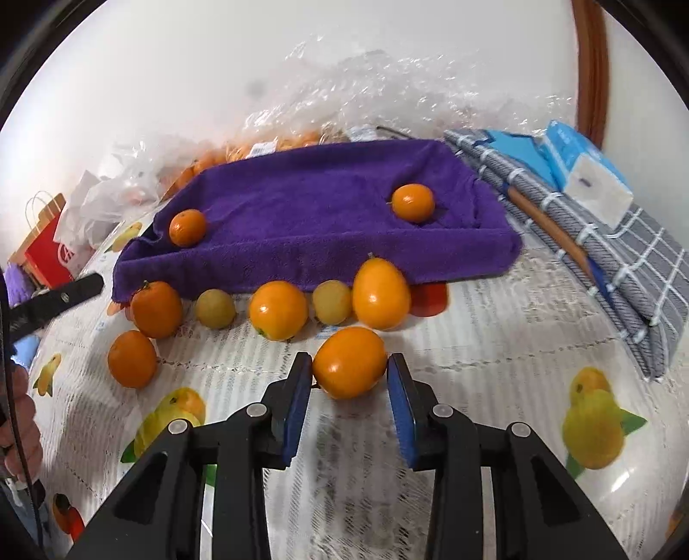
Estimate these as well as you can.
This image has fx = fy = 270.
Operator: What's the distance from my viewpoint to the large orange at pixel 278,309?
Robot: Around 14 centimeters.
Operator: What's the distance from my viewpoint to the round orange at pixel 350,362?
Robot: Around 11 centimeters.
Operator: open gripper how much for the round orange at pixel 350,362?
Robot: Around 3 centimeters.
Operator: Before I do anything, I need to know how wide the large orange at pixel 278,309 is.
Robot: Around 3 centimeters.
